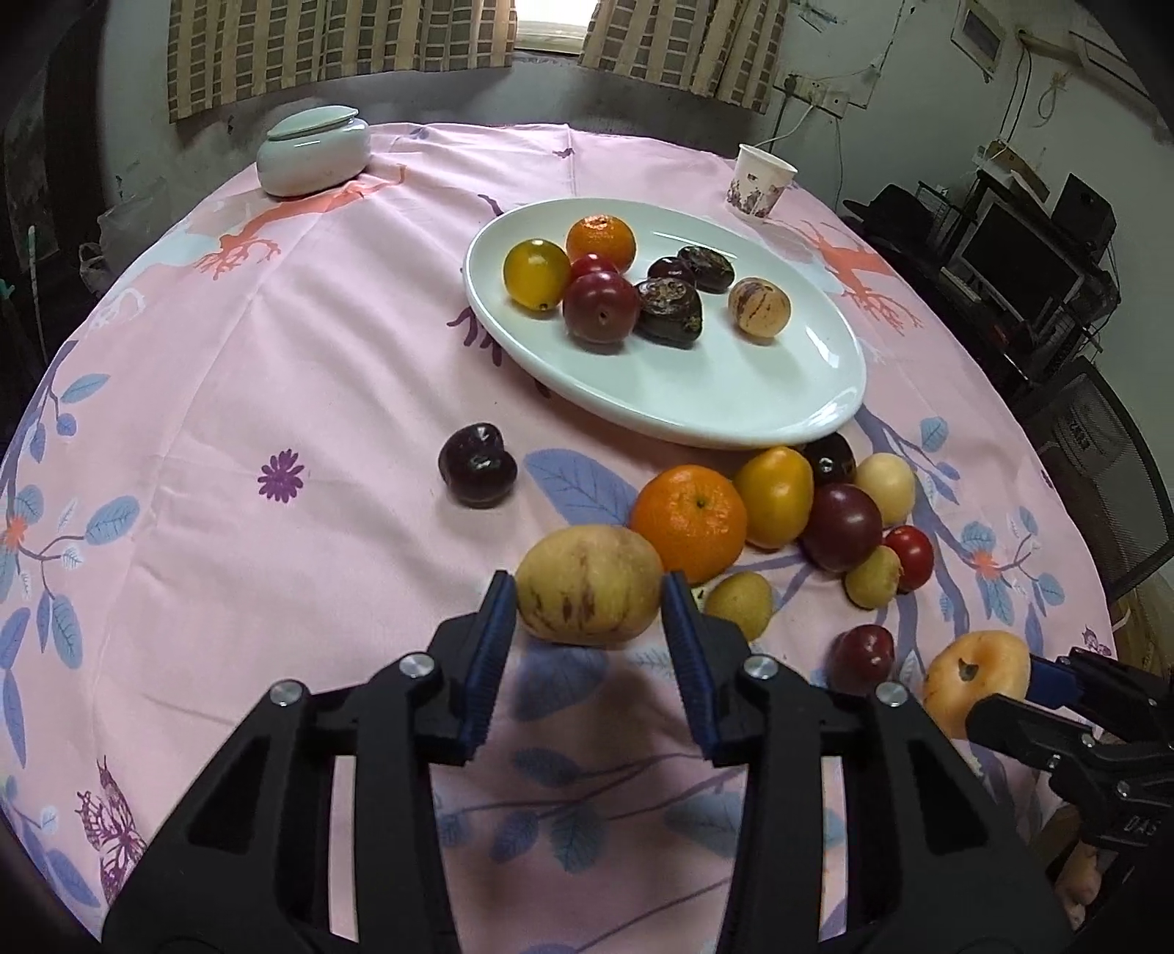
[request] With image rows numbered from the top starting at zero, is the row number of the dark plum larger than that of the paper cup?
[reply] Yes.
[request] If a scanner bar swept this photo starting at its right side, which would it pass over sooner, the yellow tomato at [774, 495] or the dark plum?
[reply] The yellow tomato.
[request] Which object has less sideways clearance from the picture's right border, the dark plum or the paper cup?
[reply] The paper cup.
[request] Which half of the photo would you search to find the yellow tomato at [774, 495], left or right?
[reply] Right.
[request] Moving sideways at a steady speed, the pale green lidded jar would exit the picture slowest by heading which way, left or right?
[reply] Right.
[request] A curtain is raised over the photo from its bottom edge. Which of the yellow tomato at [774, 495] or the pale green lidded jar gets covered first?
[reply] The yellow tomato.
